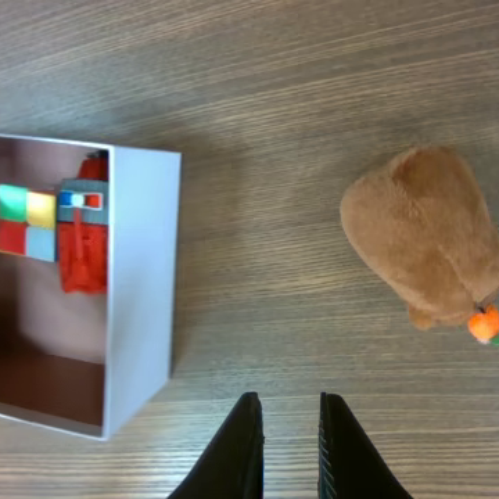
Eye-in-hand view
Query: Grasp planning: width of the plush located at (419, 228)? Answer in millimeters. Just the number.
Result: 67
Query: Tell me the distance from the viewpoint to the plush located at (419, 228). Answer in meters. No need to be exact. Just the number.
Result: 0.24
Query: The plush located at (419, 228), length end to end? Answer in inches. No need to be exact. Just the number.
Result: 5
